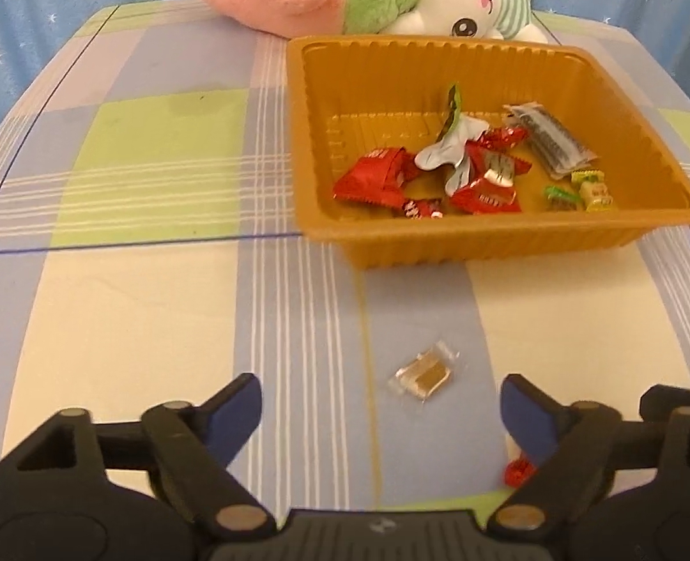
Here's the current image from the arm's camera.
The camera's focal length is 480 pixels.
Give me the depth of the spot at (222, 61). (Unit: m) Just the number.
0.441
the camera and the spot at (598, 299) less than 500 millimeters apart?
Yep
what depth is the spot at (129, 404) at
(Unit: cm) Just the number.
24.7
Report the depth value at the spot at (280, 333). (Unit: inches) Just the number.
10.9
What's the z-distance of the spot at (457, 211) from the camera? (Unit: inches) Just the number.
12.7
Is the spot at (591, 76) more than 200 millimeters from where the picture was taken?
Yep
